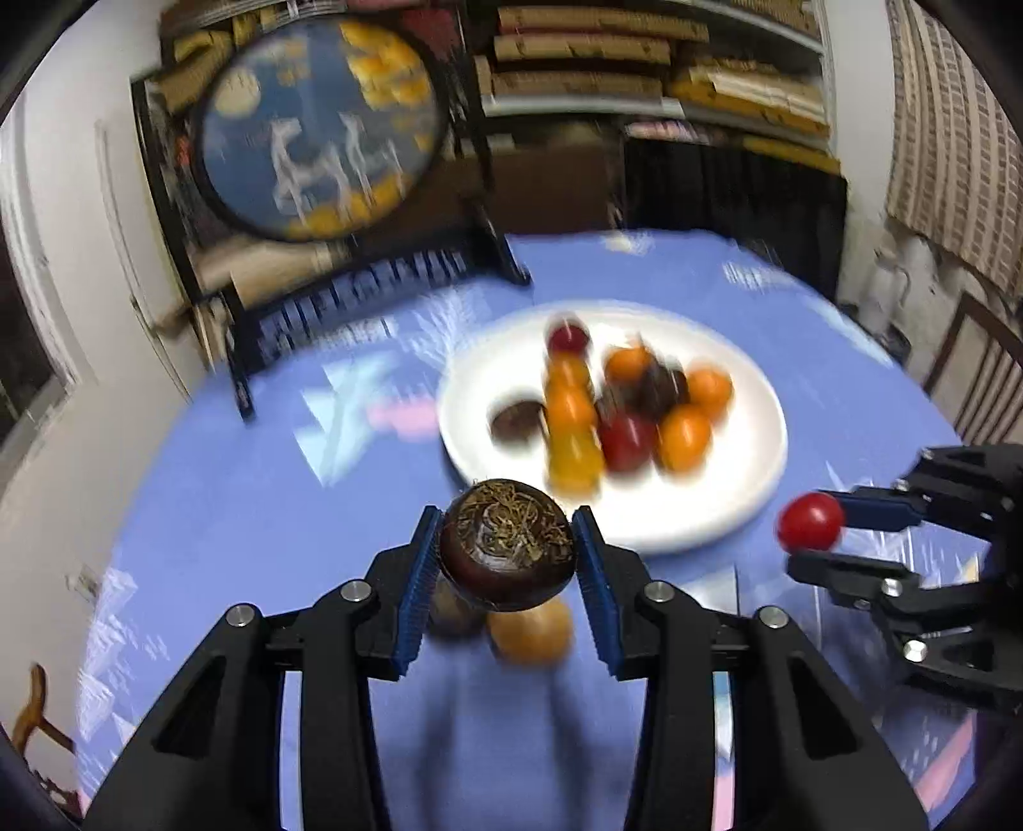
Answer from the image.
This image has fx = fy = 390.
Q: Guess how far the dark brown fruit is from the lens. Report lengths in metres. Format: JSON
A: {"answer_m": 0.099}
Q: With the gripper opened to 0.09 meters, will the dark brown fruit fit between the fingers? Format: JSON
A: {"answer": true}
Q: What's the distance to the white plate from the camera position? Report lengths in metres. Format: JSON
A: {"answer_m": 0.192}
